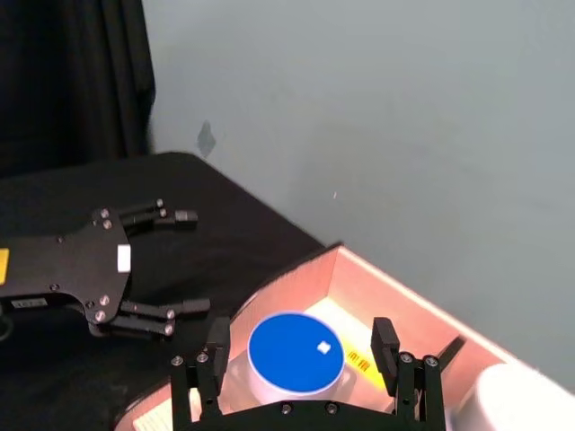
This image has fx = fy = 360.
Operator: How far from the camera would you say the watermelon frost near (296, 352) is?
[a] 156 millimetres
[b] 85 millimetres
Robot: a
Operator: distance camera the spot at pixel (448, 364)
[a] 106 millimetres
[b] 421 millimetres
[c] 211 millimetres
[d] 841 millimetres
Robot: c
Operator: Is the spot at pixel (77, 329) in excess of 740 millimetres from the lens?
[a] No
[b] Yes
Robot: a
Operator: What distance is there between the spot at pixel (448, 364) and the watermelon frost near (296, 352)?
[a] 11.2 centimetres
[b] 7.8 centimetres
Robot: a
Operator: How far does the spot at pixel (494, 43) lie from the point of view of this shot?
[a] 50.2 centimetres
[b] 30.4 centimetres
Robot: b
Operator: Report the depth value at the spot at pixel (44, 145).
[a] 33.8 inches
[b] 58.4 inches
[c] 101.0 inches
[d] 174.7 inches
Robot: a
